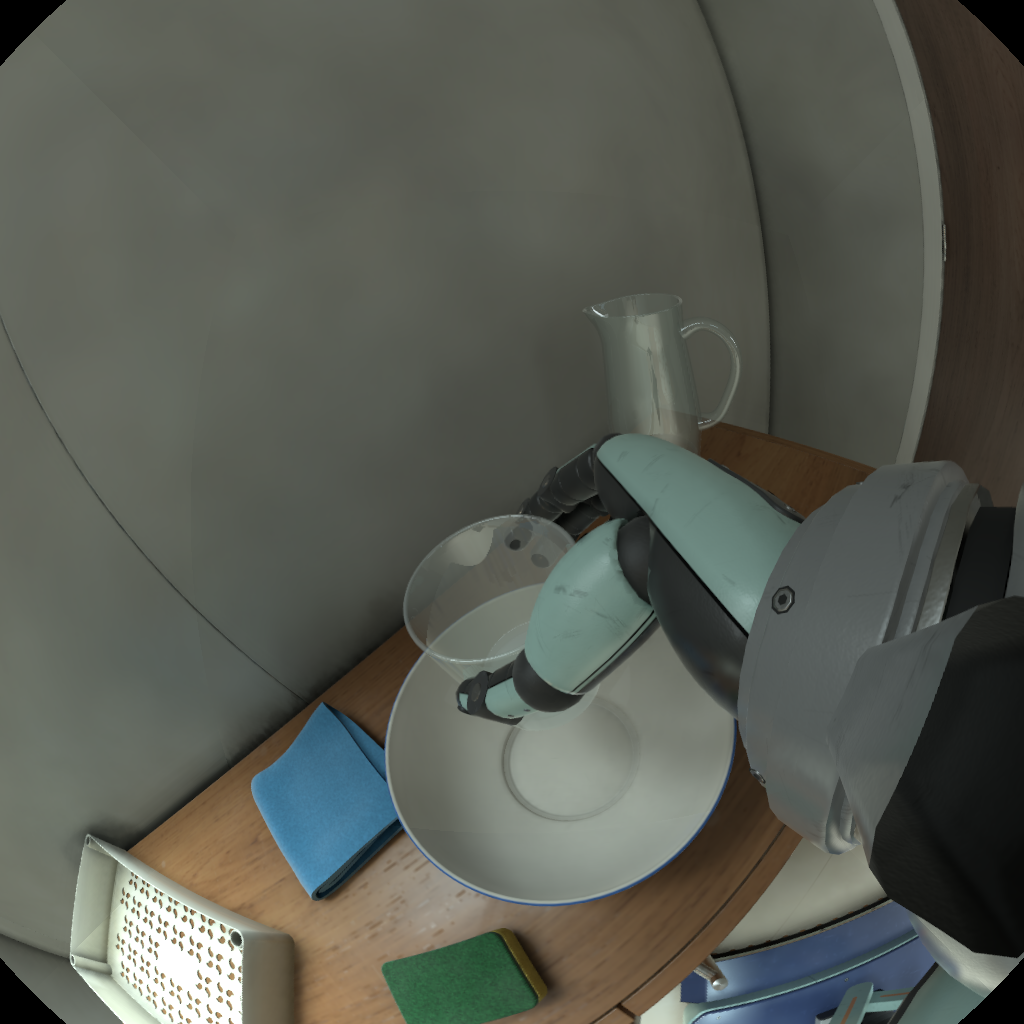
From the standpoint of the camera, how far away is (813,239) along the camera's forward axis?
670 millimetres

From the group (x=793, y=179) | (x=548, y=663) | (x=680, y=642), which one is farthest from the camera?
(x=793, y=179)

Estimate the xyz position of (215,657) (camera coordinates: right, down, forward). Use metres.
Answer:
(-0.285, 0.140, 0.304)

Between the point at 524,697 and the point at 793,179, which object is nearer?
the point at 524,697

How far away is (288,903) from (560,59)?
3.165 ft

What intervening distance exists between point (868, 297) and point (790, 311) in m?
0.243

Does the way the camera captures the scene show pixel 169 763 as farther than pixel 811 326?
No

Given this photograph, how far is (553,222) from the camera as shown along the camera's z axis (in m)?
0.390

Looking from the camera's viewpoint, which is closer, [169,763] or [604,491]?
[604,491]

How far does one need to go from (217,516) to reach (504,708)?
0.295 meters

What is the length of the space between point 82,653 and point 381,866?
0.324 metres

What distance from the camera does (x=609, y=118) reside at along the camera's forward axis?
14.62 inches

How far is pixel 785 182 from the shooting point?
617 millimetres

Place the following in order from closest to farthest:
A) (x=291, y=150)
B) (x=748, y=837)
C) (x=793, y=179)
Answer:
1. (x=748, y=837)
2. (x=291, y=150)
3. (x=793, y=179)

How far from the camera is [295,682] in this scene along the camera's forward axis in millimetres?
372

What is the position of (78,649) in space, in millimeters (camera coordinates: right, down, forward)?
(-388, 123, 202)

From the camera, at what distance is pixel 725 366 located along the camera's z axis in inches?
31.00

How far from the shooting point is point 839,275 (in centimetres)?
67.8

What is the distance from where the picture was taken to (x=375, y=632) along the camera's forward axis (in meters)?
0.424

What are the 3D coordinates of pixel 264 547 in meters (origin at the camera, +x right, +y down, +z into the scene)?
(-0.218, 0.031, 0.315)

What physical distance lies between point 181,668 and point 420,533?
11.44 inches

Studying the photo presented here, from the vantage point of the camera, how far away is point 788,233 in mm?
712

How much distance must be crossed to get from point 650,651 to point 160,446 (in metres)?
0.403
